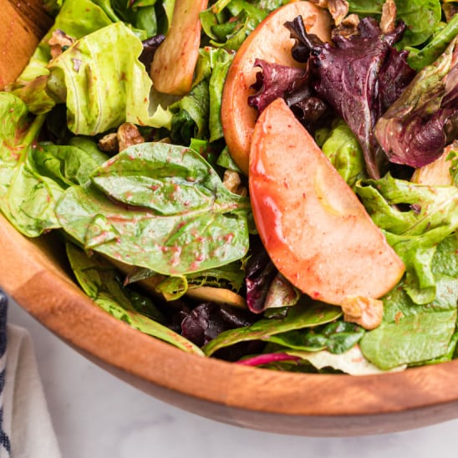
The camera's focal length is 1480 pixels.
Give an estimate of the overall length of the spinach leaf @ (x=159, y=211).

Roughly 6.2cm.

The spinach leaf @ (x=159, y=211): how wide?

Roughly 4.1cm.

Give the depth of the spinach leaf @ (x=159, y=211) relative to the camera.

Roughly 49.0cm.

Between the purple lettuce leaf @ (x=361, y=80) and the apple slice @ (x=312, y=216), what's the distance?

Roughly 5.1cm.

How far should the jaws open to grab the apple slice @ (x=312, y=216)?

Roughly 3.4cm.

